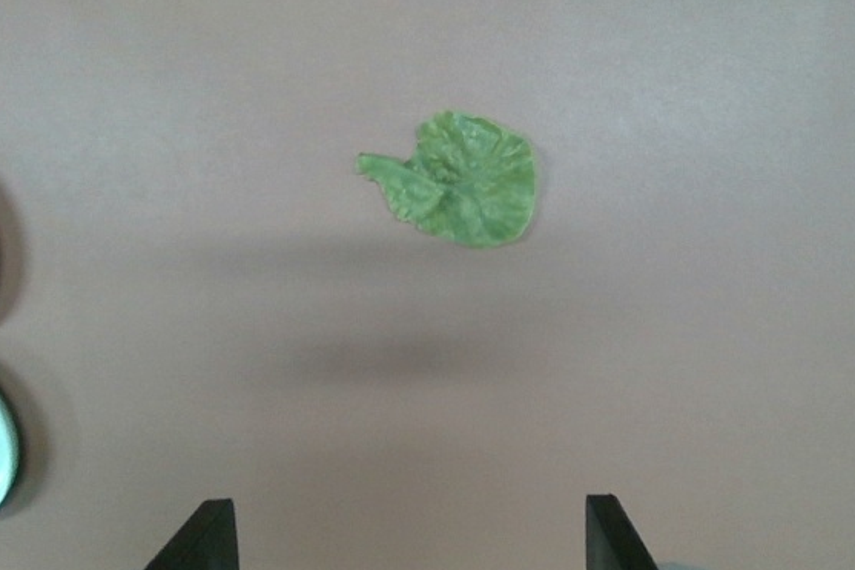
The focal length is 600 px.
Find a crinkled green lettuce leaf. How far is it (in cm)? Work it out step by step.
Position in the image: (464, 189)
Endpoints: (430, 232), (469, 115)
Size in the image = √((469 - 430)² + (232 - 115)²) = 123 px
Physical size ≈ 9.9 cm
Depth = focal length × physical size / size in the image = 600 × 9.9 / 123 = 48.3 cm
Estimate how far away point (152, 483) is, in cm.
58.8
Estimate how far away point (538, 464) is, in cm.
52.4
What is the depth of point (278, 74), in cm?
48.8
